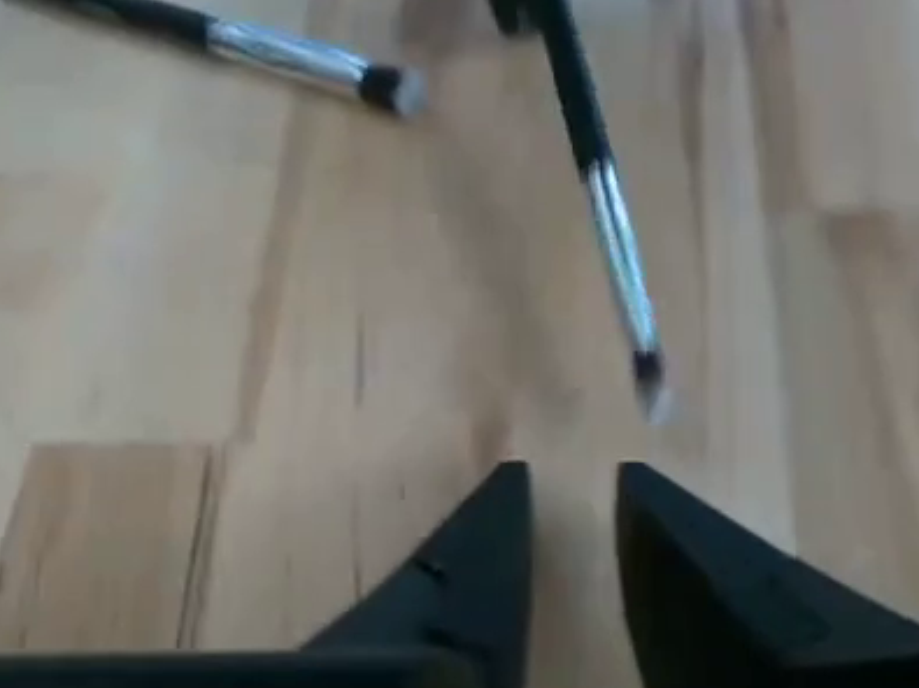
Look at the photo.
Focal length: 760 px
Suppose the picture is shown in a mirror. Does the silver ferrule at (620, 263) then appear on the right?
[A] no
[B] yes
Answer: A
Which side of the image centre is crowded by the silver ferrule, left or right?
[A] right
[B] left
Answer: A
